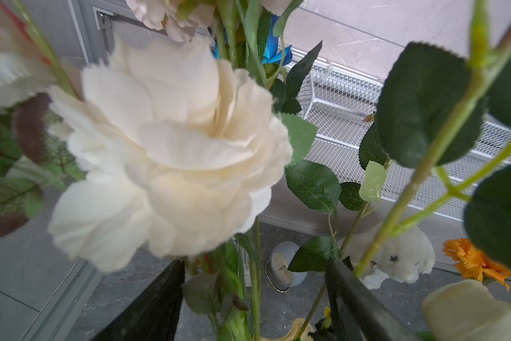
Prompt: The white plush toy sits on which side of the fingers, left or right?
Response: right

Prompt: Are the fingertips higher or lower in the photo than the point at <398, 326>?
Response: higher

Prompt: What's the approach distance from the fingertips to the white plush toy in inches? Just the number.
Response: 7.8

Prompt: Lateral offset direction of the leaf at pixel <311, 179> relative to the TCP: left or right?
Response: right

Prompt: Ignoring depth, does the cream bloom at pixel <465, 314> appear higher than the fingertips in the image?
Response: no

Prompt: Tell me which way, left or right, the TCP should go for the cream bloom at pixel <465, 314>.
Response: right

